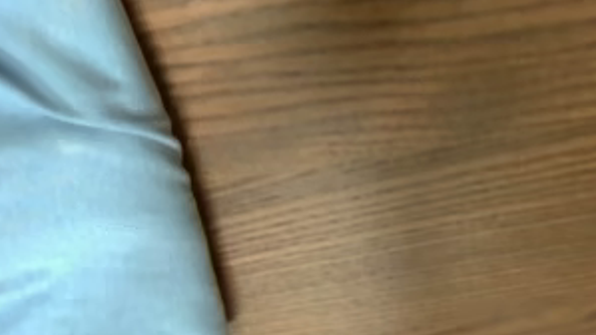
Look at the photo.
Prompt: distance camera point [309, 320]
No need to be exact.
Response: 30 centimeters

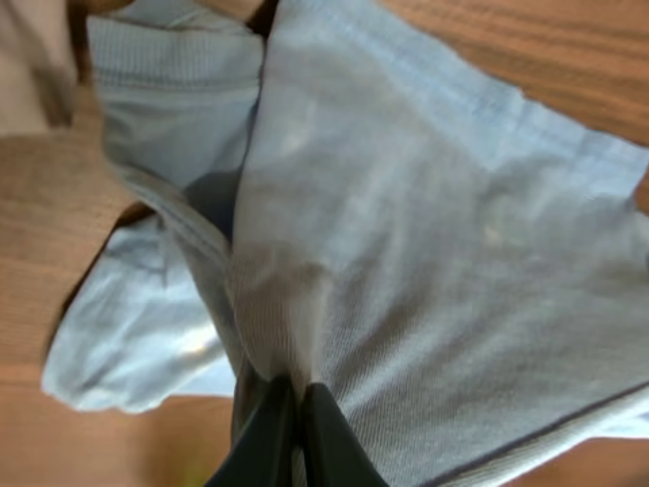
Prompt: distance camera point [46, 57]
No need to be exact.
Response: 11 centimeters

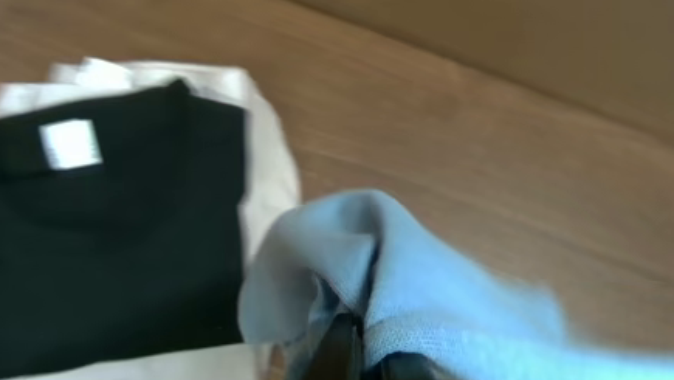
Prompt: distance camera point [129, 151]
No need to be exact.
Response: 40 centimeters

